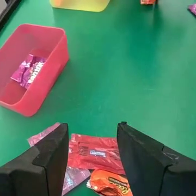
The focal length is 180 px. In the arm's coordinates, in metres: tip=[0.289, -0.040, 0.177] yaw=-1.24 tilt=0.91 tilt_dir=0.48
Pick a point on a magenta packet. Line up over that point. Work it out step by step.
Magenta packet: at (29, 69)
Spot straight below the gripper: (107, 173)
Error right in the image ≈ -0.151 m
Error up in the image ≈ 0.220 m
Image right, in the arm's axes = (cos(yaw), sin(yaw)) = (cos(-1.24), sin(-1.24)) = (0.325, -0.946)
Image up, in the arm's axes = (-sin(yaw), cos(yaw)) = (0.946, 0.325)
Move = error right * image right + error up * image up = -0.151 * (0.325, -0.946) + 0.220 * (0.946, 0.325) = (0.159, 0.214) m
New position = tip + move = (0.289, -0.040) + (0.159, 0.214) = (0.448, 0.174) m
Length of the move = sqrt(0.159^2 + 0.214^2) = 0.267 m
Lined up already (within 0.02 m)? 0.267 >= 0.02, so no
